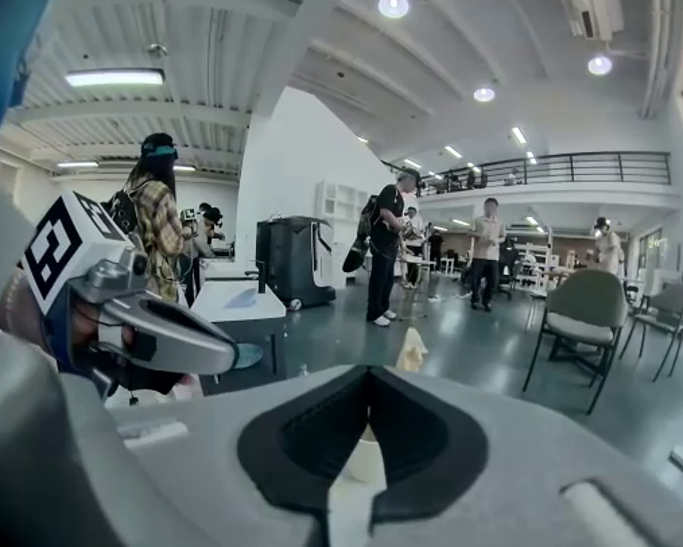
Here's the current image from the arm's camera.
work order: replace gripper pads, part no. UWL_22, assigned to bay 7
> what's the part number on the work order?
the part number is UWL_22.
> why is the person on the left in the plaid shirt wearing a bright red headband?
the band on their head is actually teal, not red.
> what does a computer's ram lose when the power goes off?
the data stored in it
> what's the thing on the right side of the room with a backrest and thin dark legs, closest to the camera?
it's a chair with a greenish-grey back.
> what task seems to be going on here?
people trying out hand-held grippers
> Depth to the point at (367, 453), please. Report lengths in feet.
0.7
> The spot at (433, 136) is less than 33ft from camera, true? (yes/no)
Yes
